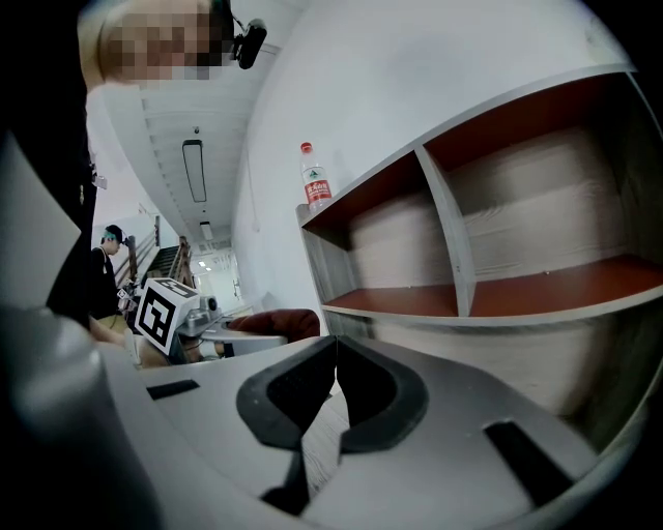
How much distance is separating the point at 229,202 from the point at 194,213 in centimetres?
82.1

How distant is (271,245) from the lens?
1.026 m

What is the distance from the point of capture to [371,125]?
302 millimetres

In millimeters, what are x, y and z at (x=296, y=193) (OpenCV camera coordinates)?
(-159, -299, 640)

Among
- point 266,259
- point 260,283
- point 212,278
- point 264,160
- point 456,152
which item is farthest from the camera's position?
point 212,278

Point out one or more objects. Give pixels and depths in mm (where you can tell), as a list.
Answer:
- cloth (274, 324): 175 mm
- shelf (487, 269)

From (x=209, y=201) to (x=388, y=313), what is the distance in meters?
3.361

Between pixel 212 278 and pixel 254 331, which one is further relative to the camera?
pixel 212 278

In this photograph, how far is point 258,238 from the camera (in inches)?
50.55

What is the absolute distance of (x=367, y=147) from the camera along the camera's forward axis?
32.9cm

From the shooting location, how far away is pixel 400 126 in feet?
0.832

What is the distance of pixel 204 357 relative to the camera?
0.132 meters

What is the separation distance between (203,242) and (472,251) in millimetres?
4301

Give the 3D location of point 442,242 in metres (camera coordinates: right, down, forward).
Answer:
(0.205, -0.035, 0.258)

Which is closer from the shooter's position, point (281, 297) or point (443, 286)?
point (443, 286)

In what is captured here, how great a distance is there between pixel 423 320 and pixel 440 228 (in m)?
0.178

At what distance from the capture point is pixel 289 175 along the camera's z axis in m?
0.663

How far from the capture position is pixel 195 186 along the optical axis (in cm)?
172.3
